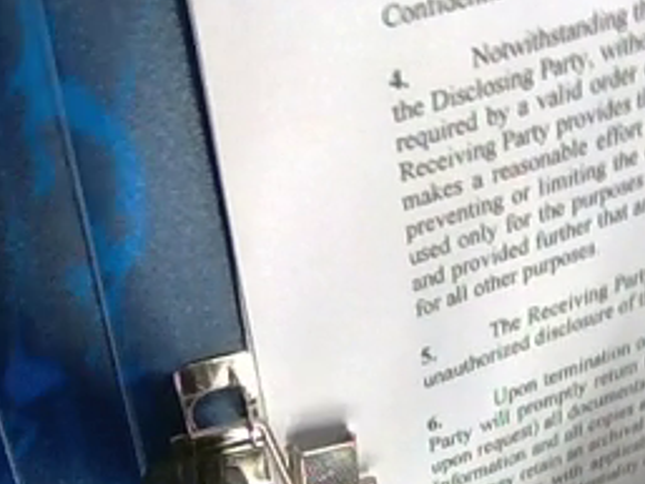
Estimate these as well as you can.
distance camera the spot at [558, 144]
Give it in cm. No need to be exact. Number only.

15

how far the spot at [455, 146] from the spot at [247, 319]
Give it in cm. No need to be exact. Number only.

4

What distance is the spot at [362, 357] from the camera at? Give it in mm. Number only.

151

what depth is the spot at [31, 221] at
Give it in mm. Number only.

126

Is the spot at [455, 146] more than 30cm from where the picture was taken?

no

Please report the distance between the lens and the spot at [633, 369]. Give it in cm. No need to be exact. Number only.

18

